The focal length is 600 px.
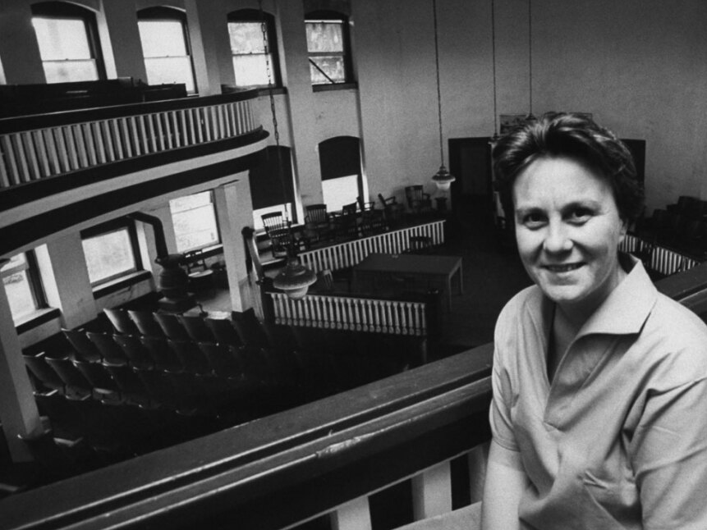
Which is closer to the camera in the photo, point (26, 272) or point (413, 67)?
point (26, 272)

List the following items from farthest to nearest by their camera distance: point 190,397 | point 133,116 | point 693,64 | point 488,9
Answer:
point 488,9, point 693,64, point 133,116, point 190,397

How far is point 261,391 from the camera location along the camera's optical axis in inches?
296

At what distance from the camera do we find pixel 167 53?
43.9ft

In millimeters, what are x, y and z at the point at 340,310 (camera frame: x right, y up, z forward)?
(-232, -804, 10667)

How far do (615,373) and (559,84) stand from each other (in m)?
16.6

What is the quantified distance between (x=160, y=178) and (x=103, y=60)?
432cm

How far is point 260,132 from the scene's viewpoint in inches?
464

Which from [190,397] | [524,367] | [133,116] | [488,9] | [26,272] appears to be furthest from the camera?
[488,9]

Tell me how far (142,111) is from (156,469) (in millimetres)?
8780

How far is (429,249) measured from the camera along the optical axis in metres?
15.1

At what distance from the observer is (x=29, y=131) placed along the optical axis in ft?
24.2

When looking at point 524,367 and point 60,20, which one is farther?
point 60,20

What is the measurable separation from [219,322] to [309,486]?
8082mm

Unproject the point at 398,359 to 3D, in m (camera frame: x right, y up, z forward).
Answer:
(0.64, -1.35, 8.57)

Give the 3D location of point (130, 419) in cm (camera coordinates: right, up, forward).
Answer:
(-251, -174, 681)

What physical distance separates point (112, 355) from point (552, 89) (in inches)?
516

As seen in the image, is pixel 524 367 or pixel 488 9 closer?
pixel 524 367

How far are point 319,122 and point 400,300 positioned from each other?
7.39 metres

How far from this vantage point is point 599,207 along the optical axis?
3.76 feet

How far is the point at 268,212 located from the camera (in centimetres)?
1545

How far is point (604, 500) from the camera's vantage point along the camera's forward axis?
1.10 metres

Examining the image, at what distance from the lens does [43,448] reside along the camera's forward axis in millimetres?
6520
